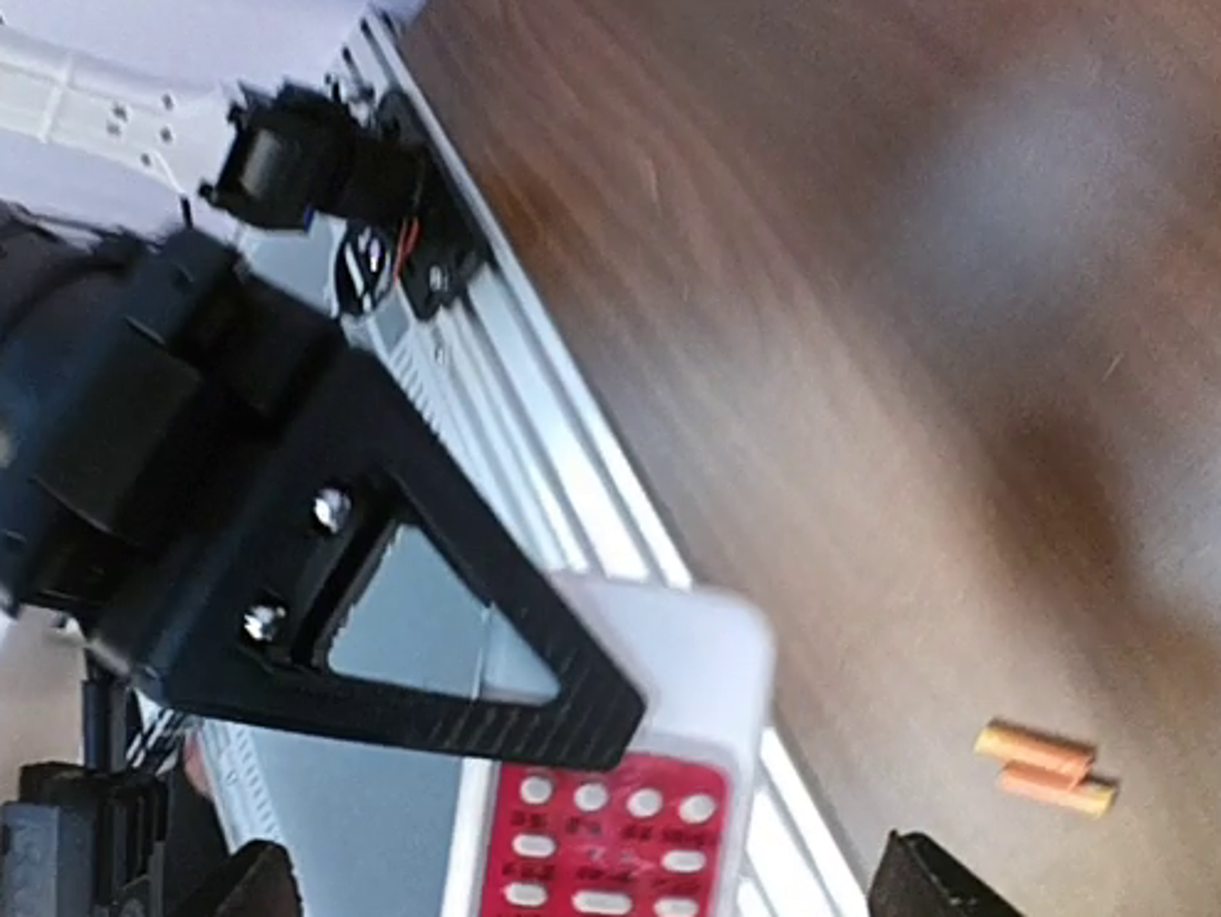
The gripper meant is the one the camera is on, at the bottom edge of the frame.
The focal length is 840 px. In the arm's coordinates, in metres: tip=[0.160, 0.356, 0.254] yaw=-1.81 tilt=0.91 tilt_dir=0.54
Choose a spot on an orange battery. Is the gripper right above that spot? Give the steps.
Orange battery: at (1014, 745)
Where the gripper would land: (1032, 676)
Offset right in the picture ≈ -0.007 m
Offset up in the picture ≈ -0.025 m
Picture right, in the arm's axes = (cos(yaw), sin(yaw)) = (cos(-1.81), sin(-1.81)) = (-0.237, -0.972)
Picture up, in the arm's axes = (-sin(yaw), cos(yaw)) = (0.972, -0.237)
Move = offset right × picture right + offset up × picture up = -0.007 × (-0.237, -0.972) + (-0.025) × (0.972, -0.237) = (-0.023, 0.013) m
Target = tip + move = (0.160, 0.356) + (-0.023, 0.013) = (0.137, 0.369) m
Distance to move = √((-0.023)² + 0.013²) = 0.026 m
Lined up (within 0.02 m)? 0.026 ≥ 0.02, so no
